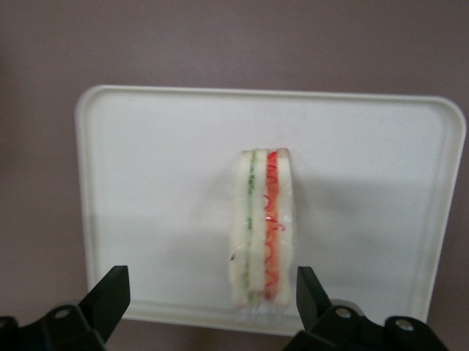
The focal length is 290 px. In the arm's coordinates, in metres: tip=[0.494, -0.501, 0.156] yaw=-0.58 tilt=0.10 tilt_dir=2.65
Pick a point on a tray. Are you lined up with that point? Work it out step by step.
Tray: pixel (147, 146)
Where the gripper would land: (232, 221)
Offset right in the image ≈ -0.097 m
Offset up in the image ≈ 0.063 m
Image right, in the arm's axes = (cos(yaw), sin(yaw)) = (cos(-0.58), sin(-0.58)) = (0.836, -0.548)
Image up, in the arm's axes = (-sin(yaw), cos(yaw)) = (0.548, 0.836)
Move = offset right × image right + offset up × image up = -0.097 × (0.836, -0.548) + 0.063 × (0.548, 0.836) = (-0.047, 0.106) m
Target = tip + move = (0.494, -0.501) + (-0.047, 0.106) = (0.447, -0.395) m
Distance to move = √((-0.047)² + 0.106²) = 0.116 m
Lined up (within 0.02 m)? 0.116 ≥ 0.02, so no
